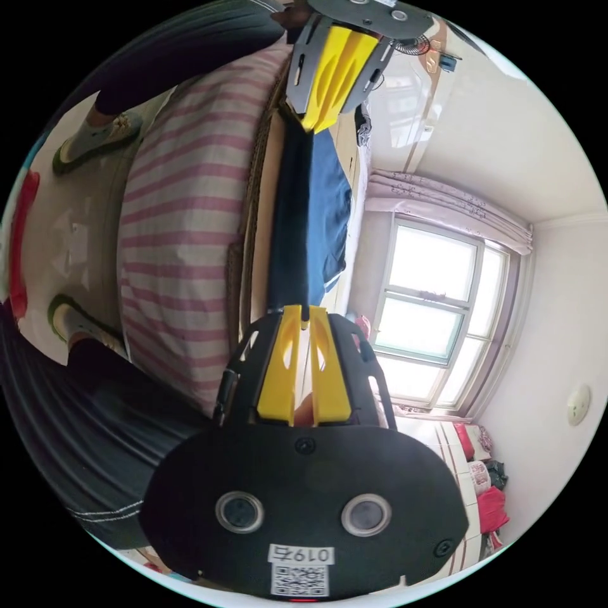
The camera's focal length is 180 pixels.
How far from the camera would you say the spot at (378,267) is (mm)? 2246 mm
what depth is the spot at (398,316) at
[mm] 2539 mm
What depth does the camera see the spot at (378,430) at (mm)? 47 mm
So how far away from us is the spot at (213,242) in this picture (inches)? 6.6 in
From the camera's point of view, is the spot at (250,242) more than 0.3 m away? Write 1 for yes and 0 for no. 0
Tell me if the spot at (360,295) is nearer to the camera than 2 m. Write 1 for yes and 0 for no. 0
